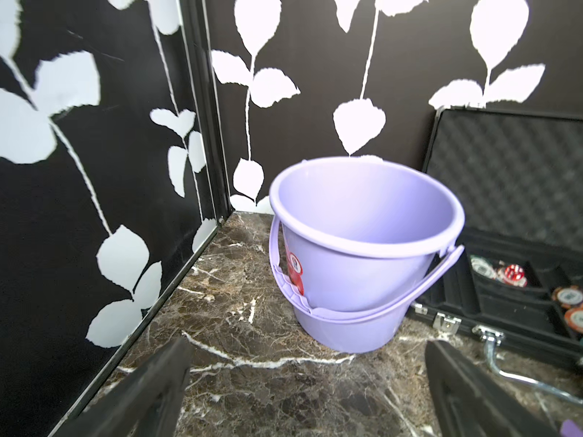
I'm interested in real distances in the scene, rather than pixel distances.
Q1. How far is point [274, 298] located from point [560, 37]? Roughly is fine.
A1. 59 centimeters

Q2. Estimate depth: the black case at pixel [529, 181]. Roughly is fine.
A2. 40 centimeters

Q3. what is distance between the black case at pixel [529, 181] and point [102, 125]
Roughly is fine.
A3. 65 centimeters

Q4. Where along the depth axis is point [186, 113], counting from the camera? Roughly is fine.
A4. 47 centimeters

